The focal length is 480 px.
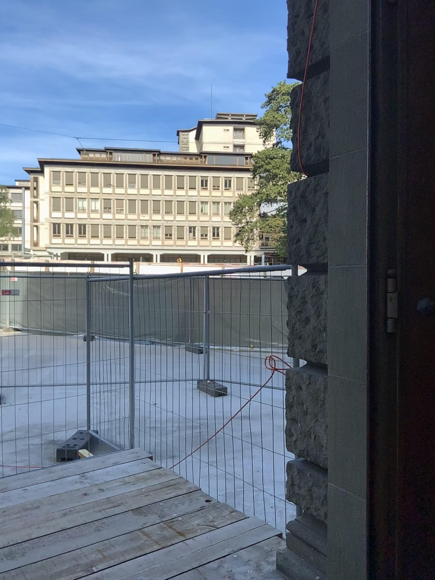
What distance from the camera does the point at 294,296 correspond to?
259 cm

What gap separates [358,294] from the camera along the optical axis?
2.12m

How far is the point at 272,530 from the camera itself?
10.4 ft

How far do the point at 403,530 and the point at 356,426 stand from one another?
482 millimetres

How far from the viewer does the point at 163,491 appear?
3652 millimetres

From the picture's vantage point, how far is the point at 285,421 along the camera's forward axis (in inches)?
104

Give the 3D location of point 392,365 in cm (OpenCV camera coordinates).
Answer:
(66, 30, 181)

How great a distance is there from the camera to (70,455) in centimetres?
478

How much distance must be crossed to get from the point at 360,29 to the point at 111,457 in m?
3.94

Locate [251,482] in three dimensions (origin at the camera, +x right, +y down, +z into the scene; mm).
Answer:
(319, 1816, 4418)

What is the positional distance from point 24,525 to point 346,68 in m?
3.27

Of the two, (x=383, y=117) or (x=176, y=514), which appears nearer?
(x=383, y=117)

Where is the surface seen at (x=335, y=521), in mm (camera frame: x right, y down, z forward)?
(546, 1092, 2225)

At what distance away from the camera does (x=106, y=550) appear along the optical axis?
9.36 ft

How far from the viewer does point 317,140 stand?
7.73 feet

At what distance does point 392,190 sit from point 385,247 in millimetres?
210

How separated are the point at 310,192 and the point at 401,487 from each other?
137cm

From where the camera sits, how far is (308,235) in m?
2.45

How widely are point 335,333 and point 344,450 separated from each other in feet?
1.76
